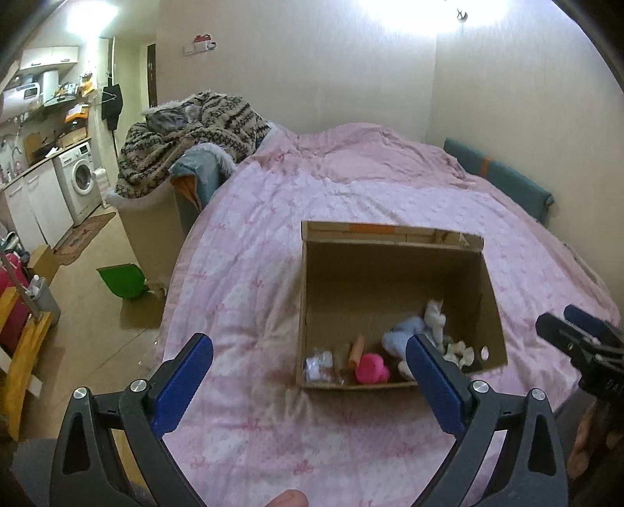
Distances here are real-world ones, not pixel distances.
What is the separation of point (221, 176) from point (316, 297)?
53.0cm

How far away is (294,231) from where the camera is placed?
23.21 inches

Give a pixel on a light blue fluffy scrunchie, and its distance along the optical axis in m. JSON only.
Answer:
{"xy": [402, 335], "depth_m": 0.310}

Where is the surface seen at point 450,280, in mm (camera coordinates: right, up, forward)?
(258, -27, 386)

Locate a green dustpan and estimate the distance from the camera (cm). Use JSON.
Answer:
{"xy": [123, 281], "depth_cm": 88.3}

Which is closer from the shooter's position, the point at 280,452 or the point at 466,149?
the point at 280,452

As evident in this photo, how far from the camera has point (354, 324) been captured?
36.1cm

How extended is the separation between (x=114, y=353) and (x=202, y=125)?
1.027 metres

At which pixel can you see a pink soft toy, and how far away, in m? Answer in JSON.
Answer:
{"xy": [373, 369], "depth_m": 0.292}

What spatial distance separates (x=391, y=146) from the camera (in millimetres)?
1301

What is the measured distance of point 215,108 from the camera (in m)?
0.798

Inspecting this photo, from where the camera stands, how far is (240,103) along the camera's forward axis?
2.937 ft

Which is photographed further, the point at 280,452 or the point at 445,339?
the point at 445,339

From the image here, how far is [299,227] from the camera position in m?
0.604

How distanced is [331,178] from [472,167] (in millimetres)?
963

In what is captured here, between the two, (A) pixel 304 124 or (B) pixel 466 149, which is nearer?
(B) pixel 466 149

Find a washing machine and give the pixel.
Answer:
(80, 179)

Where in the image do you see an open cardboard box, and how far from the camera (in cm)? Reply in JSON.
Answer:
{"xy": [394, 273], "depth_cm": 37.6}

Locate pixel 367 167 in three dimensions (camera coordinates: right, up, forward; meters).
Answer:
(0.297, 0.498, 1.133)

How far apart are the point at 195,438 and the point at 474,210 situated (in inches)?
43.18

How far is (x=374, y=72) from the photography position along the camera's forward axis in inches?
51.06

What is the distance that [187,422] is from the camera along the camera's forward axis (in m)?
0.239
